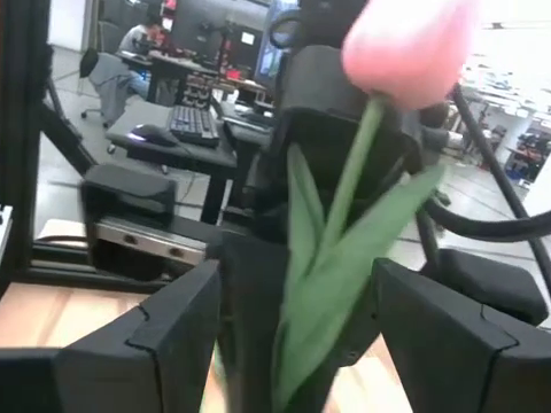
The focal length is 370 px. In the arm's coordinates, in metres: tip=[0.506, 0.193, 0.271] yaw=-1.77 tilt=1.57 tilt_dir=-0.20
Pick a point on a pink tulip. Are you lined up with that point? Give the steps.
Pink tulip: pixel (406, 40)
Where the gripper would land if it went straight down: (262, 361)
Error right in the image ≈ 0.013 m
Error up in the image ≈ 0.027 m
Image right, in the arm's axes = (cos(yaw), sin(yaw)) = (cos(-1.77), sin(-1.77)) = (-0.198, -0.980)
Image up, in the arm's axes = (-sin(yaw), cos(yaw)) = (0.980, -0.198)
Move = error right × image right + error up × image up = 0.013 × (-0.198, -0.980) + 0.027 × (0.980, -0.198) = (0.024, -0.018) m
Goal = tip + move = (0.506, 0.193) + (0.024, -0.018) = (0.530, 0.175) m
Length of the move = √(0.024² + (-0.018)²) = 0.030 m
Lined up (within 0.02 m)? 0.030 ≥ 0.02, so no
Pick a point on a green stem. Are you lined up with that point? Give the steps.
Green stem: pixel (373, 109)
Where the gripper would land if it went straight down: (262, 361)
Error right in the image ≈ 0.013 m
Error up in the image ≈ 0.032 m
Image right, in the arm's axes = (cos(yaw), sin(yaw)) = (cos(-1.77), sin(-1.77)) = (-0.198, -0.980)
Image up, in the arm's axes = (-sin(yaw), cos(yaw)) = (0.980, -0.198)
Move = error right × image right + error up × image up = 0.013 × (-0.198, -0.980) + 0.032 × (0.980, -0.198) = (0.029, -0.019) m
Goal = tip + move = (0.506, 0.193) + (0.029, -0.019) = (0.535, 0.174) m
Length of the move = √(0.029² + (-0.019)²) = 0.035 m
Lined up (within 0.02 m)? 0.035 ≥ 0.02, so no
